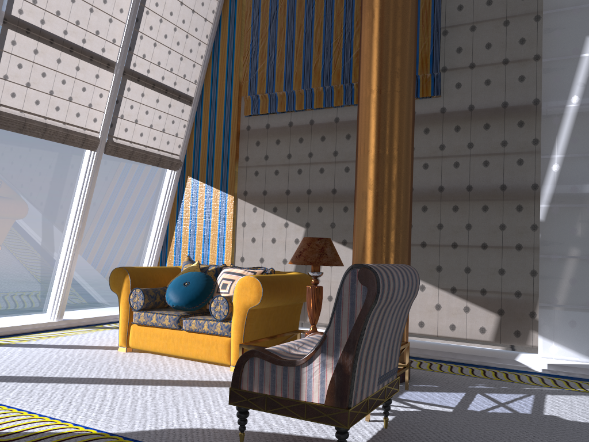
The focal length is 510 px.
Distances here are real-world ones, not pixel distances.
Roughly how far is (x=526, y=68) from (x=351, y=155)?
2.14 m

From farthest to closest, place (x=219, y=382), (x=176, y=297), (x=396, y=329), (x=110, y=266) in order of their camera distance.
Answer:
(x=110, y=266), (x=176, y=297), (x=219, y=382), (x=396, y=329)

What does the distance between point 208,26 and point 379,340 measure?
5.98m

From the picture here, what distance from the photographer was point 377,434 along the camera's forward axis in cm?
291

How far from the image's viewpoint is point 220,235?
7072 millimetres

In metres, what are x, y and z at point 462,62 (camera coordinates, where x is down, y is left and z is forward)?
(-1.85, -1.77, 5.76)

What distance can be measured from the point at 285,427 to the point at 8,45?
4.49 metres

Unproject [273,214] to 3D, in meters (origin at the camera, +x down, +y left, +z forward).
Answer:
(-0.16, 0.42, 6.75)

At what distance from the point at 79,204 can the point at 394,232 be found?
4.01 metres

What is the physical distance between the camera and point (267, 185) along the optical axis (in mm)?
6817

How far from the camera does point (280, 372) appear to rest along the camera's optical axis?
2.53 m

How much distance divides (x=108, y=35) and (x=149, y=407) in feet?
14.6

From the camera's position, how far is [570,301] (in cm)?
498

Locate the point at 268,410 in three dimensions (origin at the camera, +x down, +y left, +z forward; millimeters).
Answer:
(908, 183, 2524)

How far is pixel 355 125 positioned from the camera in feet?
20.7

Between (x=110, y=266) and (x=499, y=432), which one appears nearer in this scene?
(x=499, y=432)

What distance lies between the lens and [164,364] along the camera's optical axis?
4.47m

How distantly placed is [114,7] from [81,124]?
1396 millimetres

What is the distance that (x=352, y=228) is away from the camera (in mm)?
6228

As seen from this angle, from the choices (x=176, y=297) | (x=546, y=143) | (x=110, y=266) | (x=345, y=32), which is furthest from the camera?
(x=110, y=266)

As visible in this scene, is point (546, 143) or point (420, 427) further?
point (546, 143)

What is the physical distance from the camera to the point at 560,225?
5063 millimetres

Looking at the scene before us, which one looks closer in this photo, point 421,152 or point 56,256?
point 421,152
